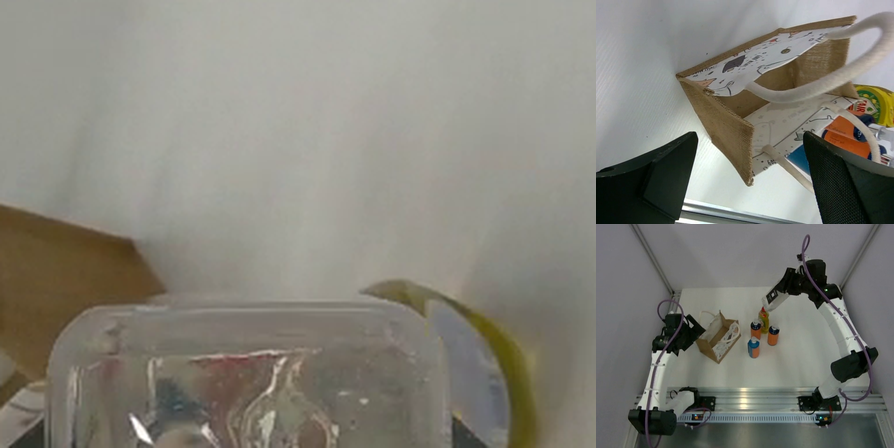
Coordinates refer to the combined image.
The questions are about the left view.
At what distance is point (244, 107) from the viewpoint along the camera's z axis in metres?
0.573

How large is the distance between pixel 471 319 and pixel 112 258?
0.209 meters

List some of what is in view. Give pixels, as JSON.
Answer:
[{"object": "flat whitish bottle", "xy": [249, 425]}]

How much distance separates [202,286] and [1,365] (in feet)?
0.472

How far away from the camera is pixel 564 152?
0.475 meters

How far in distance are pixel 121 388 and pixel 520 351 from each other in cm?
35.9

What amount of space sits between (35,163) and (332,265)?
25.1cm

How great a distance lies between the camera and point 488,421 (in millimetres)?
389

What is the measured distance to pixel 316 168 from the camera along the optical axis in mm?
540

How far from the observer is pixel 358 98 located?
537mm

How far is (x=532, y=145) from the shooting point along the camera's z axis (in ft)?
1.585

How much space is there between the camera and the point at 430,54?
0.522 meters

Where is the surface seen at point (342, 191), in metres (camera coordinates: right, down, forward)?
(0.025, -0.018, 0.529)

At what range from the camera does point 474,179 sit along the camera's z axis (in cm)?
49.3

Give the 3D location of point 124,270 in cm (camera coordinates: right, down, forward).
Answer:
(-10.0, 2.7, 51.8)
